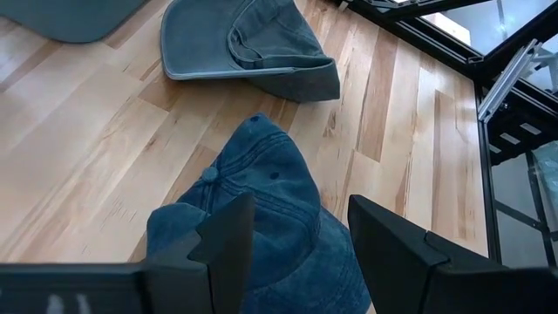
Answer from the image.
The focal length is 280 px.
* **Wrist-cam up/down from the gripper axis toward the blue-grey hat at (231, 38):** Up
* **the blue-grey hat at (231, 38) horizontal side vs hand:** Left
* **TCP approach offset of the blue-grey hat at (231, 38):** 29.8 cm
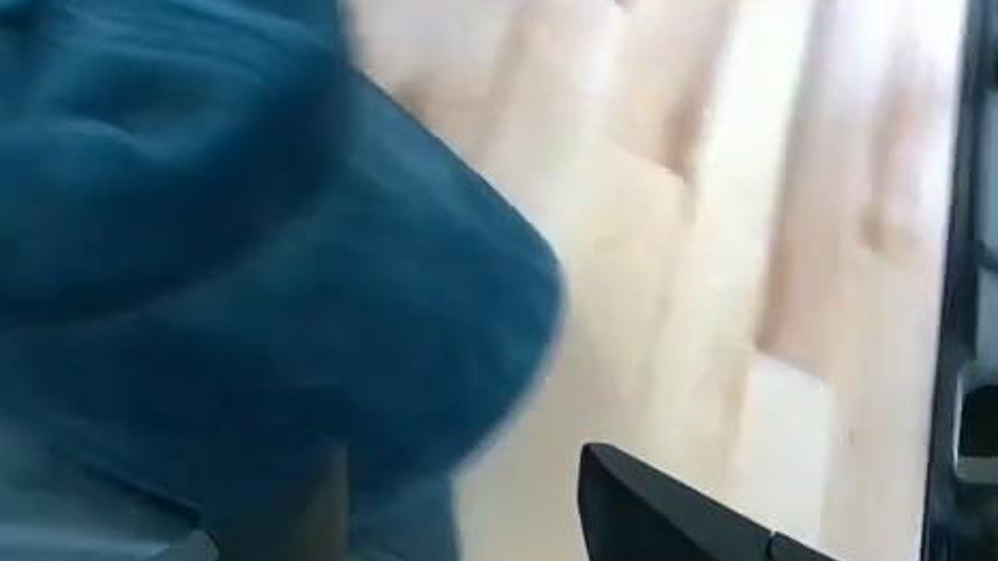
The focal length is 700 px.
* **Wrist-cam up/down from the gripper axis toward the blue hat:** Up
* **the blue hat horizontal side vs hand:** Left
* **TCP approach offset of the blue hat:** 3.9 cm
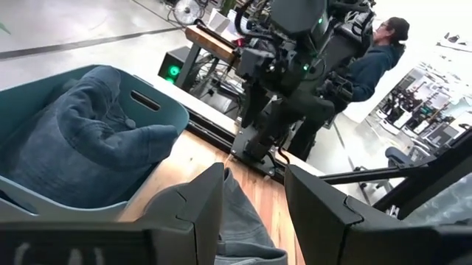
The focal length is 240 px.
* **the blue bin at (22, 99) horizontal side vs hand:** Left
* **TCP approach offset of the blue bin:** 18.9 cm
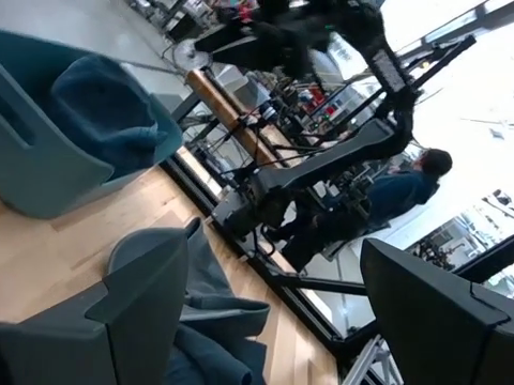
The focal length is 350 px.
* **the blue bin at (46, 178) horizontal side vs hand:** Left
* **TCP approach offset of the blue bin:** 23.8 cm
